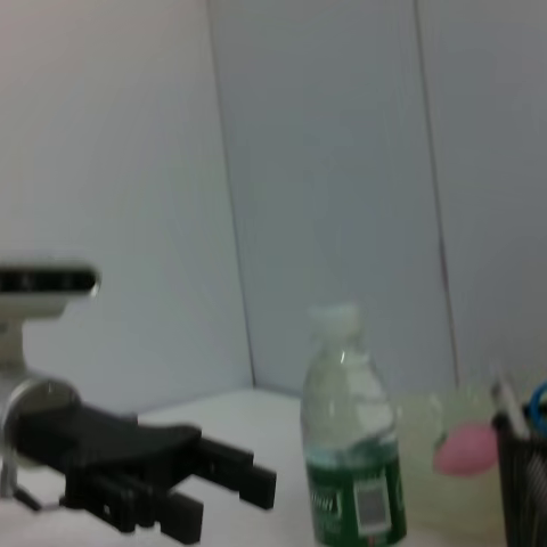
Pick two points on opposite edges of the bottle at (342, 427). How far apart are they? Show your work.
Actual size ≈ 6.0 cm
Opposite edges: (302, 431), (397, 422)
Apparent size = √((397 - 302)² + (431 - 422)²) = 95 px
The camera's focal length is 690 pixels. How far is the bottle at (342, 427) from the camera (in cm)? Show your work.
Distance from the camera = focal length × actual size / apparent size = 690 × 6.0 / 95 = 43.6 cm
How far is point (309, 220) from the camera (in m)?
0.872
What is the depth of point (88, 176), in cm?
92.5
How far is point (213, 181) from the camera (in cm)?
101.6
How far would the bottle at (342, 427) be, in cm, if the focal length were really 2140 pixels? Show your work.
Distance from the camera = focal length × actual size / apparent size = 2140 × 6.0 / 95 = 135.2 cm
